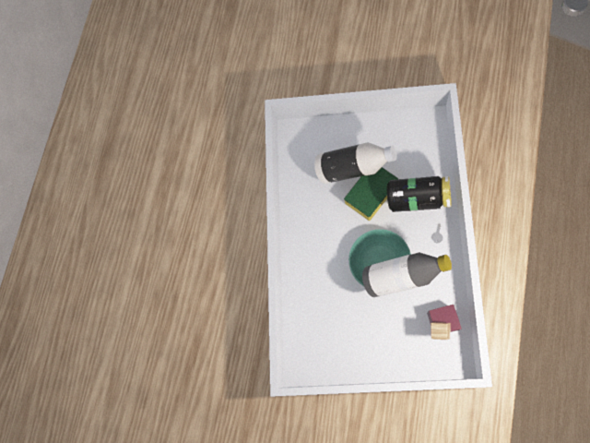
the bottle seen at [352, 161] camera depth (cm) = 108.5
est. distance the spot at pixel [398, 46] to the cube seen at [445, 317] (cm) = 61.9
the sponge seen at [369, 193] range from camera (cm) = 112.5
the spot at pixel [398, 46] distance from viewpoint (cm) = 124.2
